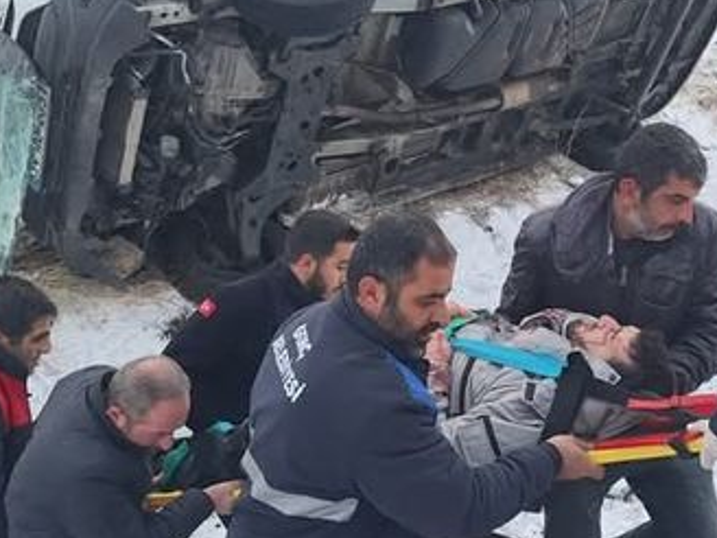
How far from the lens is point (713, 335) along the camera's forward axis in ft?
12.1

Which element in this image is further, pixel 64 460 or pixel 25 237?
pixel 25 237

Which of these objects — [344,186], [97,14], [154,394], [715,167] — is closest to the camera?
[154,394]

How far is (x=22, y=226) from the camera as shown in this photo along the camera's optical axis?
6315 mm

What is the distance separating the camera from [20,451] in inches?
144

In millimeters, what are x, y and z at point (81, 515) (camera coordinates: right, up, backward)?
(-671, -604, -3216)

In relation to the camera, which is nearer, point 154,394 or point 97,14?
point 154,394

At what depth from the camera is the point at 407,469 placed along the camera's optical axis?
2.77 metres

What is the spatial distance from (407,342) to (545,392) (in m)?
0.52

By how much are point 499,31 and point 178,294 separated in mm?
1976

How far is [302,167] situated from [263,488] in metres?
3.05

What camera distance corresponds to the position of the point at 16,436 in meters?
3.66

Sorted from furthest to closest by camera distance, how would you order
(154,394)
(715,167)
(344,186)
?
(715,167) > (344,186) > (154,394)

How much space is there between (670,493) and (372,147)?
3.06m

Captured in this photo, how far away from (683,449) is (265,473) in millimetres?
1112

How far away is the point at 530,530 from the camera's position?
5.23 meters

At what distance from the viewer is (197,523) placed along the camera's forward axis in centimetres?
339

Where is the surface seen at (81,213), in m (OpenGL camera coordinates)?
(-1.17, 0.23, -5.66)

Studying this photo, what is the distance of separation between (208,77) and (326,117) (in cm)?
77

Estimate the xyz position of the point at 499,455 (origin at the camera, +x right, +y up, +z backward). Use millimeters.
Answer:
(344, -456, -3107)

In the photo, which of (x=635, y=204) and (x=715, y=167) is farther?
(x=715, y=167)

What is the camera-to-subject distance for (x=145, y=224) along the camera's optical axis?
5885mm

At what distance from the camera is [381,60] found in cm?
625
